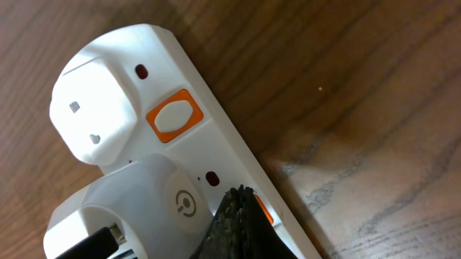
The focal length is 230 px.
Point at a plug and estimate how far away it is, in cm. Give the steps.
Position in the image: (94, 116)
Edges: (67, 72), (119, 152)
Size in pixels = sqrt((119 - 67)**2 + (152 - 72)**2) = 95 px
Actual size ~ 4.5 cm
Distance from the camera = focal length * actual size / size in pixels = 230 * 4.5 / 95 = 10.9 cm
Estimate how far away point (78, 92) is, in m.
0.107
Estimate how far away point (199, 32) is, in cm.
11.5
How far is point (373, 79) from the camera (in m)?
0.095
